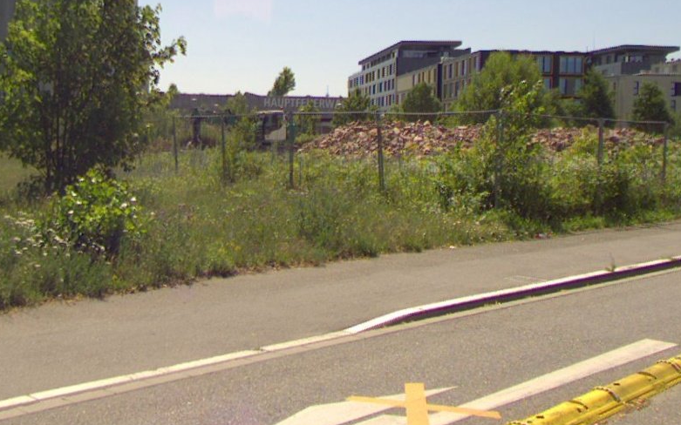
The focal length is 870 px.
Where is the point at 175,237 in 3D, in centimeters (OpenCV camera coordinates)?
(-196, 30, 1020)

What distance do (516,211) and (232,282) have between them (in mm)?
6977

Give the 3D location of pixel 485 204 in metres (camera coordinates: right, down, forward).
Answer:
(2.32, -0.15, 15.09)

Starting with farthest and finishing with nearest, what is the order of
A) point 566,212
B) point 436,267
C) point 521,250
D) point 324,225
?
1. point 566,212
2. point 521,250
3. point 324,225
4. point 436,267

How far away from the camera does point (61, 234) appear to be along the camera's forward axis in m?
8.66

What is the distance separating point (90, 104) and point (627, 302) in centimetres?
994

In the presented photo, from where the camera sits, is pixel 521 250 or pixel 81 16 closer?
pixel 521 250

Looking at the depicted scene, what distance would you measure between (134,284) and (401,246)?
4.68 m

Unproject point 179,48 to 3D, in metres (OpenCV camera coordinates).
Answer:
(-3.11, -3.06, 16.34)

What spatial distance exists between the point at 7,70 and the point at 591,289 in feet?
37.2

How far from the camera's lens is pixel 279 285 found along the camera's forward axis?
347 inches

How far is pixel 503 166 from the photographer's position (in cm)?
1516

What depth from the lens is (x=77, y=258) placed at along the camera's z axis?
8.10 meters

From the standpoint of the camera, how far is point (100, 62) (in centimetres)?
1572

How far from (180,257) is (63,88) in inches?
323

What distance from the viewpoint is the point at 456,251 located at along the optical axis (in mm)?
12055

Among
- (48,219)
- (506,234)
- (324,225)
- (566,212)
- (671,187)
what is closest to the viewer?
(48,219)

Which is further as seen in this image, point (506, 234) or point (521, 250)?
point (506, 234)

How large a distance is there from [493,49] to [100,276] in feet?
233

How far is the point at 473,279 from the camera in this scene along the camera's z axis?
970 centimetres

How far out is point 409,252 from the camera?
1153cm

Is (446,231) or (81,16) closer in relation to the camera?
(446,231)

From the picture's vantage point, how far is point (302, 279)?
9.23 metres
